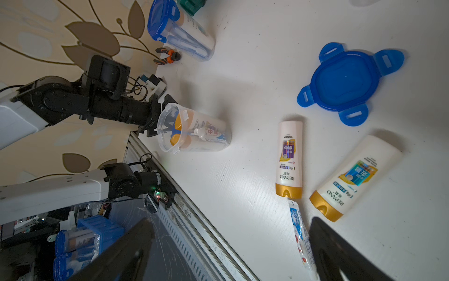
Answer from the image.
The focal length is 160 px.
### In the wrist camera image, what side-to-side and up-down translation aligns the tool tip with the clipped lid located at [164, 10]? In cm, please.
Left by 13.1 centimetres and up by 16.0 centimetres

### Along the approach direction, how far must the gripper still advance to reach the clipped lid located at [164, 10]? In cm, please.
32.2 centimetres

